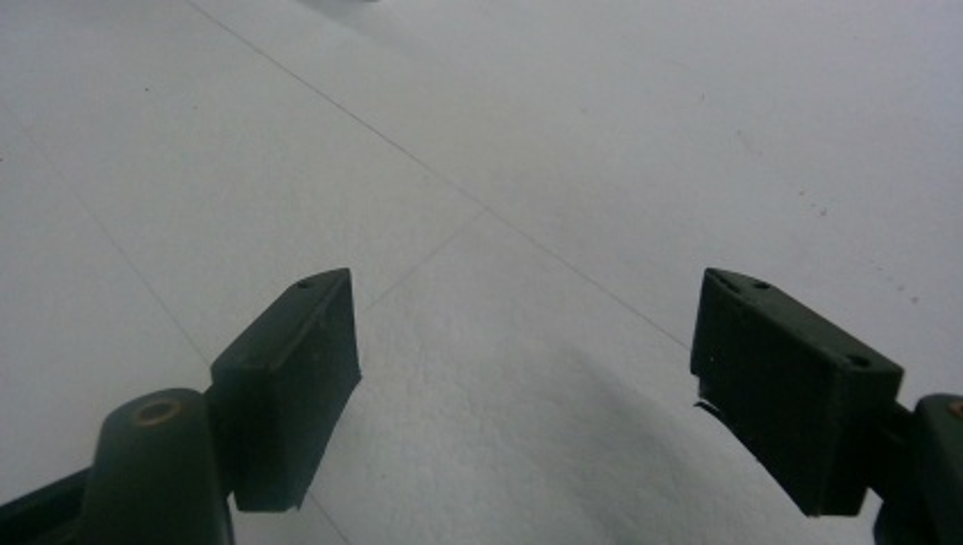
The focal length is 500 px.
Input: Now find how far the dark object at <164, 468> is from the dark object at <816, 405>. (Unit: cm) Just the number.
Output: 9.8
